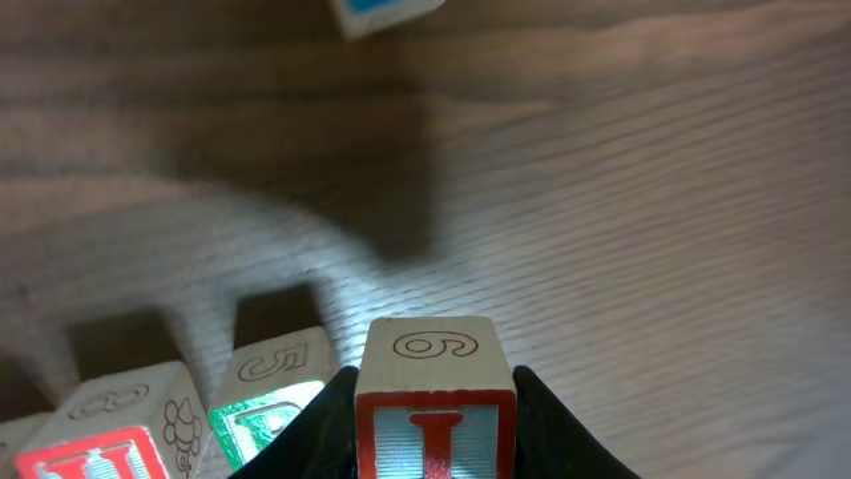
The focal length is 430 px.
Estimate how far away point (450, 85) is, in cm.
12.7
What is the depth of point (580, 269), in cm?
15.3
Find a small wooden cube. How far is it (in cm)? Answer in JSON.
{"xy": [435, 393], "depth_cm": 7.5}
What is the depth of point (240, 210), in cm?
12.5
